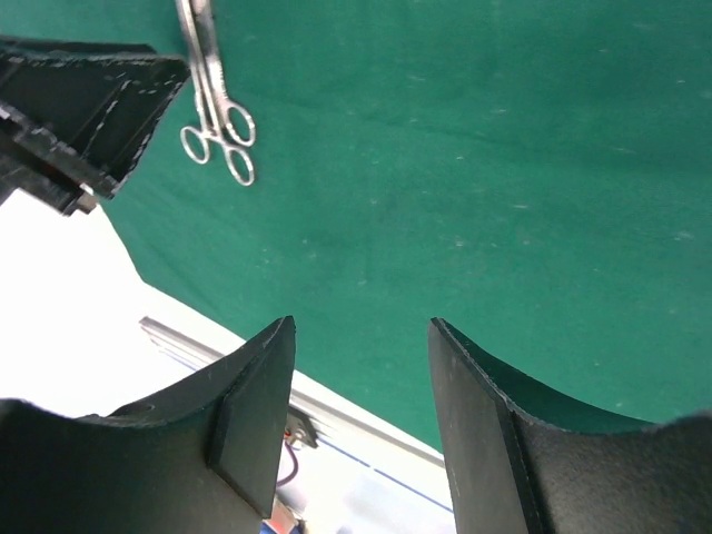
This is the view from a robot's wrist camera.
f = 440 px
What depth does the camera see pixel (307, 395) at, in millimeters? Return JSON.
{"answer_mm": 504}
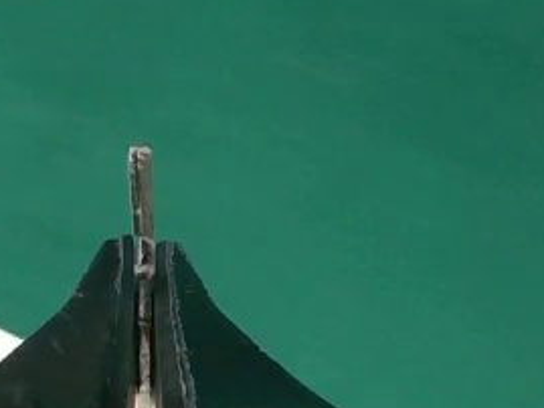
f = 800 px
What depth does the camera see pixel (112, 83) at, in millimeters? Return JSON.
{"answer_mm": 251}
